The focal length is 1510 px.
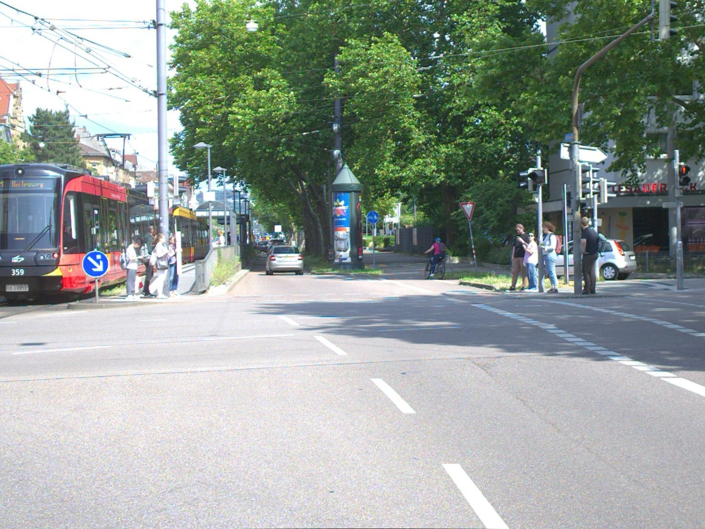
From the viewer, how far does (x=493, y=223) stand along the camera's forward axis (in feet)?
227

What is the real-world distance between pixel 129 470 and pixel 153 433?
6.63ft

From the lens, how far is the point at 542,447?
457 inches

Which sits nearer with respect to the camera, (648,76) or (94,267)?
(94,267)

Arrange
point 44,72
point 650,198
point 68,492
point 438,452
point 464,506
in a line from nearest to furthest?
point 464,506
point 68,492
point 438,452
point 44,72
point 650,198

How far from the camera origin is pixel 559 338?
22192 millimetres

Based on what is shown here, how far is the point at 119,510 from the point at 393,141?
6962 cm

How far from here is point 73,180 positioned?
37060mm

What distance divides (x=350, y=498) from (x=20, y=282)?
2729 cm

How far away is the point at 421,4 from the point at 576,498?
223 feet

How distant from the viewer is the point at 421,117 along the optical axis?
3063 inches

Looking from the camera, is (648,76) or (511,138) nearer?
(648,76)

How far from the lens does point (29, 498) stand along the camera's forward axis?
9.29 meters

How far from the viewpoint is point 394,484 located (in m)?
9.85

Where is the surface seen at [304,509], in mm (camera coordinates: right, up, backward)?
(-284, -1428, -8880)

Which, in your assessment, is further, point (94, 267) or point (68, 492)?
point (94, 267)

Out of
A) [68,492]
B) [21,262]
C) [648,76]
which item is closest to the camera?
[68,492]

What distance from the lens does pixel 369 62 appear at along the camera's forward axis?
76.4m

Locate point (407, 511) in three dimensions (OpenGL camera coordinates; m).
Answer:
(0.33, -1.44, -8.85)

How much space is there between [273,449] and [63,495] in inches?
92.8

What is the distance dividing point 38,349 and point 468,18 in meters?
56.2

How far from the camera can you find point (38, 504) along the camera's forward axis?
917 centimetres

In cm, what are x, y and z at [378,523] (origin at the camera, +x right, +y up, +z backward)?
(15, -144, -848)
